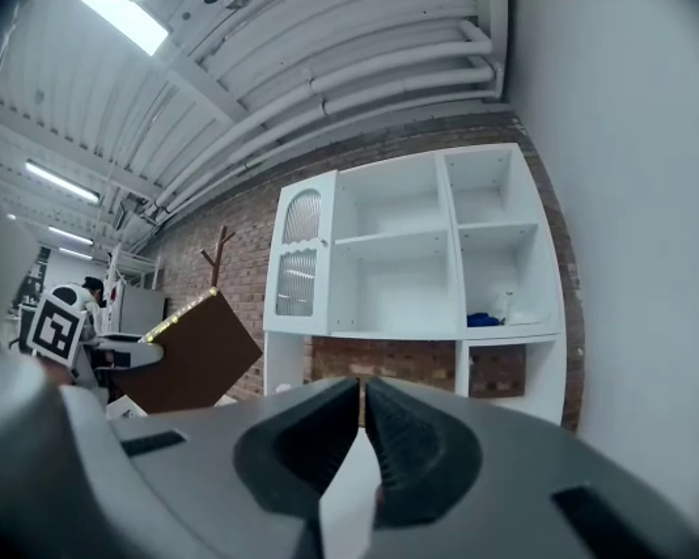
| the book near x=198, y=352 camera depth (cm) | 26.4 |
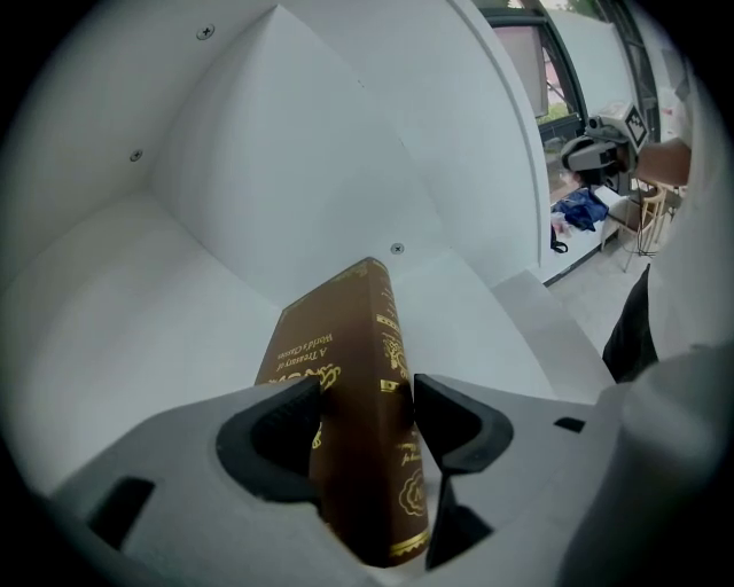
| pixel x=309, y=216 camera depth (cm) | 15.4 |
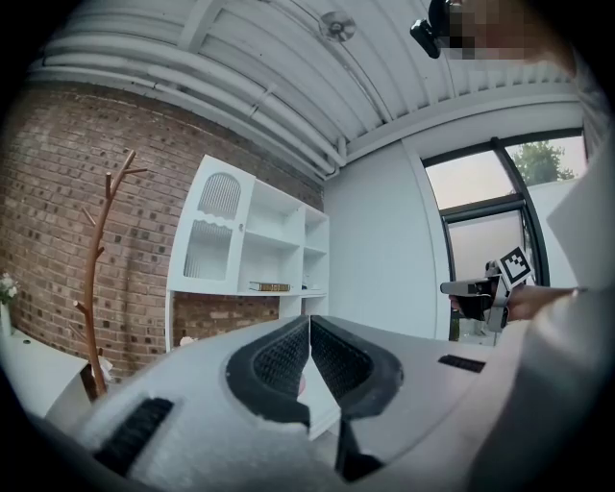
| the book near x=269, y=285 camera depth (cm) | 83.1 |
